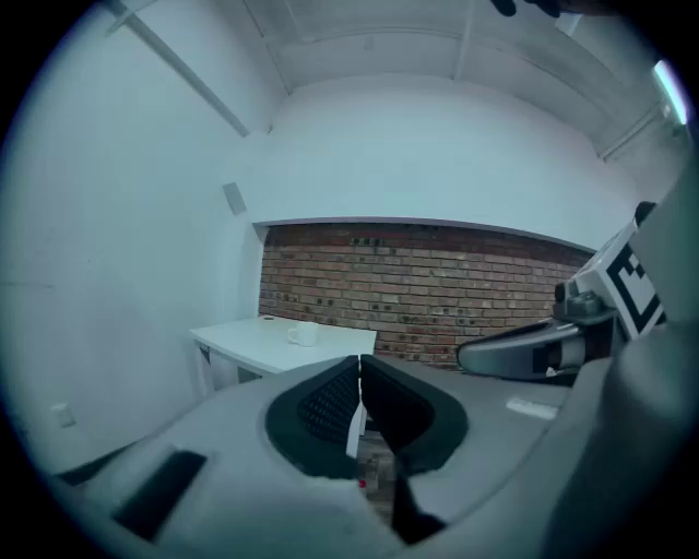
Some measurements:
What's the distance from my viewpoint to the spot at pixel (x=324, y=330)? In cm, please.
about 90.0 cm
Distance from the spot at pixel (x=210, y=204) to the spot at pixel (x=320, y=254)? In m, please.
about 0.782 m
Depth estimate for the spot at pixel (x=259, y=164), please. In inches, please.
about 40.6 in
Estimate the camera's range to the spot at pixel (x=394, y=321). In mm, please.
about 945 mm
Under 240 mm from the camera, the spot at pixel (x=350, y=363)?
yes
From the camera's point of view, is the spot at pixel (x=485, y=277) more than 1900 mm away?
no
